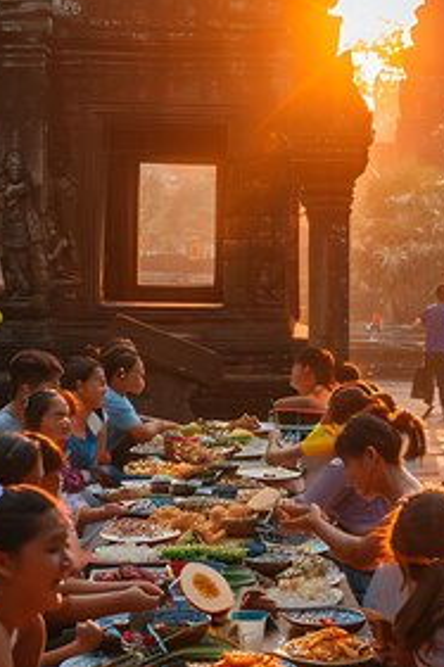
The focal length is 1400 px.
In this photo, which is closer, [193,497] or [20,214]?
[193,497]

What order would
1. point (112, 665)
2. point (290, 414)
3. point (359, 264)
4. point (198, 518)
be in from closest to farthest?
point (112, 665) → point (198, 518) → point (290, 414) → point (359, 264)

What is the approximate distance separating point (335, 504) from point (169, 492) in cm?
139

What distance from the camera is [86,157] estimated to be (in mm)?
15386

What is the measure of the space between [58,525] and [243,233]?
12185 millimetres

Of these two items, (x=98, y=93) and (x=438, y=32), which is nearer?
(x=98, y=93)

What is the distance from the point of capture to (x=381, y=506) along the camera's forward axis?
6876mm

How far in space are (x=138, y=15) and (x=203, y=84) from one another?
1.00 m

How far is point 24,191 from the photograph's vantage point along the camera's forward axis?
1482cm

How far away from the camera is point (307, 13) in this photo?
16.3m

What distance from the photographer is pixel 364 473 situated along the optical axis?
601cm

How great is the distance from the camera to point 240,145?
15.7 metres

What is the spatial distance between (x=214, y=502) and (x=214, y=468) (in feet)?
4.18

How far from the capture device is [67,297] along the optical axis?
1527 cm

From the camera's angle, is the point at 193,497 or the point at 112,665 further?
the point at 193,497

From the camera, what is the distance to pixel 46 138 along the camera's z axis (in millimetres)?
15100

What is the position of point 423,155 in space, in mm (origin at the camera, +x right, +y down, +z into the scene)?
(6667, -5868, 46638)

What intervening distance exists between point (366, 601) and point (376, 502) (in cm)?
165

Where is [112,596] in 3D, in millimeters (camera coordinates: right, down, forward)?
(-397, 959, 5068)

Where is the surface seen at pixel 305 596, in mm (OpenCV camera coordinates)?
(322, 1022, 5400)

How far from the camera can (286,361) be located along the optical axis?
15.3m

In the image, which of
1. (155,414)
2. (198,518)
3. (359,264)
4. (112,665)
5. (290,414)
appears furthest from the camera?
(359,264)

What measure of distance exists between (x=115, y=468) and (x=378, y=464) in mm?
3399
